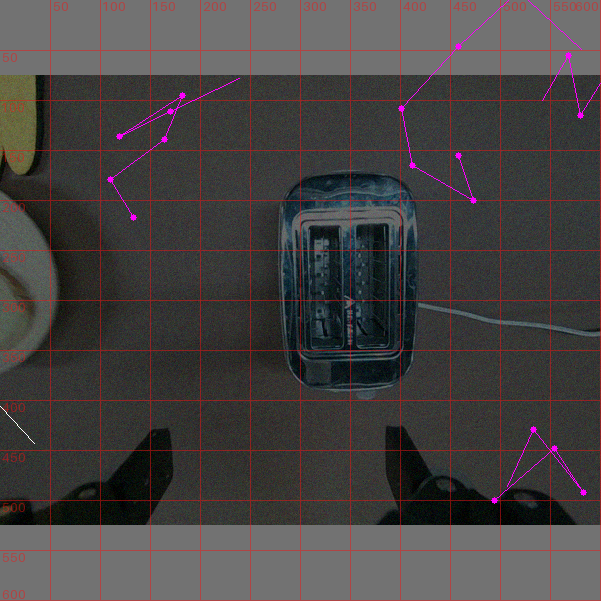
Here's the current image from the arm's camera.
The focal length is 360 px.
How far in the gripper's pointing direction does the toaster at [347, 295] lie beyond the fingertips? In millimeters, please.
245 mm more.
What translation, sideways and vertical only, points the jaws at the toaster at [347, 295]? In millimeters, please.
Jog 63 mm to the right and 38 mm up.
